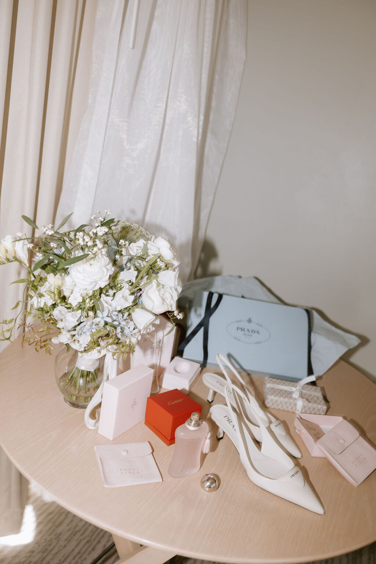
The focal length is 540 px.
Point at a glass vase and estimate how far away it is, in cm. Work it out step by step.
Pixel: (78, 376)
Opposite edges: (71, 348), (84, 408)
Size in the image = √((84 − 71)² + (408 − 348)²) = 61 px
Actual size ≈ 11.2 cm
Distance = focal length × actual size ÷ size in the image = 540 × 11.2 ÷ 61 = 99.1 cm
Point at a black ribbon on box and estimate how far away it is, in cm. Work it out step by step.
Pixel: (201, 325)
Opposite edges: (181, 355), (218, 294)
Size in the image = √((218 − 181)² + (355 − 294)²) = 71 px
Actual size ≈ 16.7 cm
Distance = focal length × actual size ÷ size in the image = 540 × 16.7 ÷ 71 = 127.0 cm
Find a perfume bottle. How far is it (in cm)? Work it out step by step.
Pixel: (189, 447)
Opposite edges: (179, 477), (199, 415)
Size in the image = √((199 − 179)² + (477 − 415)²) = 65 px
Actual size ≈ 10.7 cm
Distance = focal length × actual size ÷ size in the image = 540 × 10.7 ÷ 65 = 88.9 cm
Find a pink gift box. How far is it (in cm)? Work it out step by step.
Pixel: (125, 401)
Opposite edges: (105, 436), (144, 366)
Size in the image = √((144 − 105)² + (436 − 366)²) = 80 px
Actual size ≈ 14.1 cm
Distance = focal length × actual size ÷ size in the image = 540 × 14.1 ÷ 80 = 95.2 cm
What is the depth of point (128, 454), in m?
0.913
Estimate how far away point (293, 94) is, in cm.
141.5
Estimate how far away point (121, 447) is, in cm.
92.4
